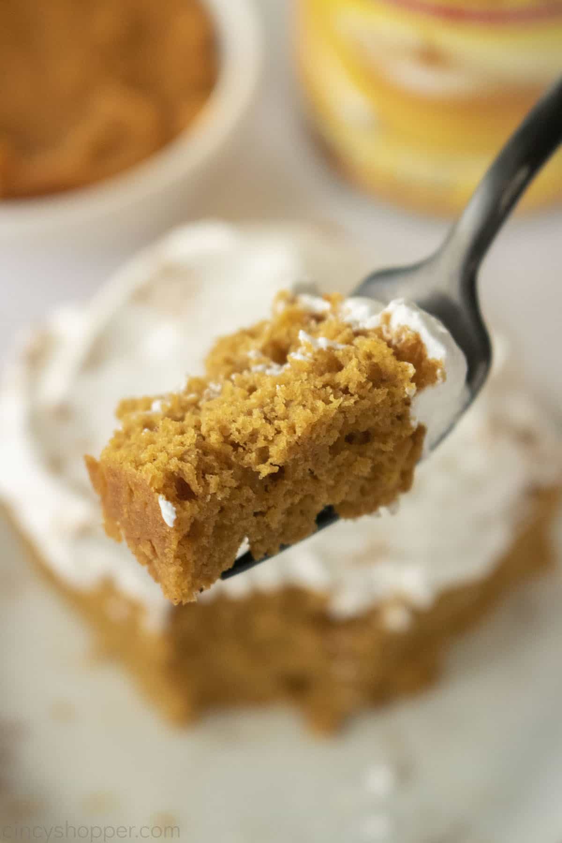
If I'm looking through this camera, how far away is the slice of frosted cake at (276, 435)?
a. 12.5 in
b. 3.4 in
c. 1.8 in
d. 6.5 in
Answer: d. 6.5 in
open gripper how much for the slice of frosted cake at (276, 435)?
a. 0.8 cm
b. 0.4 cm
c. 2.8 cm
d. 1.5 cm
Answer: c. 2.8 cm
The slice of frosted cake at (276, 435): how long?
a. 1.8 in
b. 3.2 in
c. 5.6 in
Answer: a. 1.8 in
